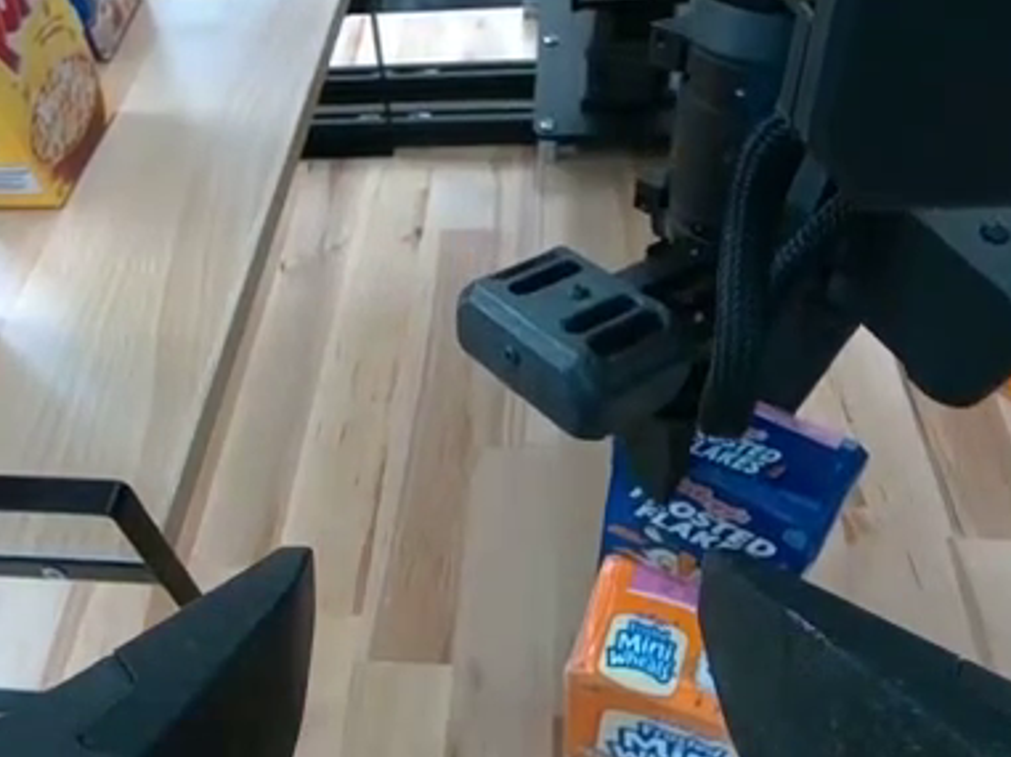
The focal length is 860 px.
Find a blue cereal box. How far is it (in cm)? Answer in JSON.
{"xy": [757, 498], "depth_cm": 27.5}
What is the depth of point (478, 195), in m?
0.569
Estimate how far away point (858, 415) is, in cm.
43.6
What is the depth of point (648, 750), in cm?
26.9
